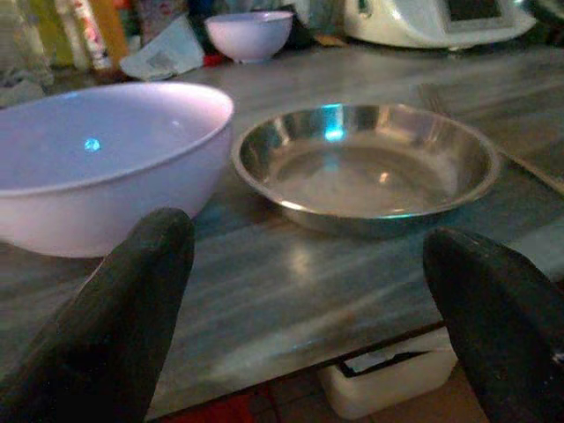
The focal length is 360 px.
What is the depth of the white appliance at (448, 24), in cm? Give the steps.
Physical span ≈ 28.7 cm
Edge pixels: (345, 24), (533, 24)
Apparent span = 533 - 345 = 188 px
Distance = focal length × physical span / apparent span = 360 × 28.7 / 188 = 55.0 cm
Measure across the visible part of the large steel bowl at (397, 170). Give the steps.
Physical span ≈ 14.0 cm
Edge pixels: (236, 168), (498, 172)
Apparent span = √((498 - 236)² + (172 - 168)²) = 262 px
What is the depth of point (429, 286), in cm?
9.8
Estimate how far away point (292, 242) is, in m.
0.189
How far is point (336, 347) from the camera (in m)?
0.148
